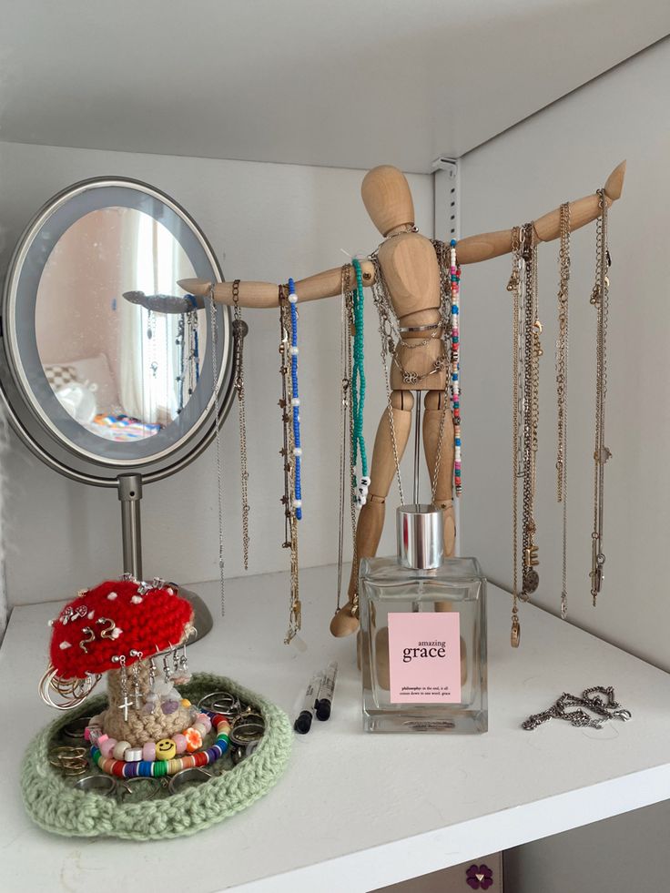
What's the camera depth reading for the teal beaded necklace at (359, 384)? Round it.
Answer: Approximately 70 cm.
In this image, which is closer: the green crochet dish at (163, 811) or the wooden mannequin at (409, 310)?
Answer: The green crochet dish.
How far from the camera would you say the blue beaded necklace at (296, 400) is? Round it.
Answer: Approximately 68 cm.
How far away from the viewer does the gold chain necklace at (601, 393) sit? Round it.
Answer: Approximately 65 cm.
